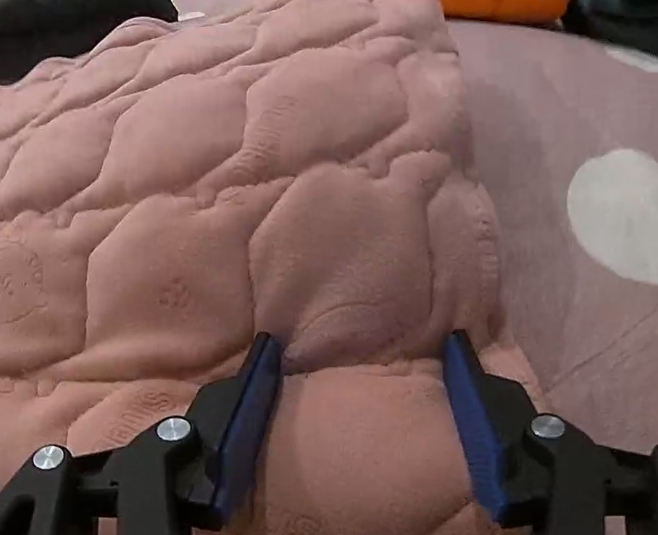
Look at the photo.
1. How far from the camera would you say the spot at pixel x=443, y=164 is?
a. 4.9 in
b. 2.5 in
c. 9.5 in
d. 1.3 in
a.
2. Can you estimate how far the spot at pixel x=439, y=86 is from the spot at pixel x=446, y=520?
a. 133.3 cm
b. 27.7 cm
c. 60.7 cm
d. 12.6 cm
d.
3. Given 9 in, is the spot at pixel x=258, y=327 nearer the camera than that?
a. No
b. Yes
b.
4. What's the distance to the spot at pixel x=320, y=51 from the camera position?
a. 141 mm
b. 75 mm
a.
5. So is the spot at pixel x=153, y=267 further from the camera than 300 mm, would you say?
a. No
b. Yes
a.
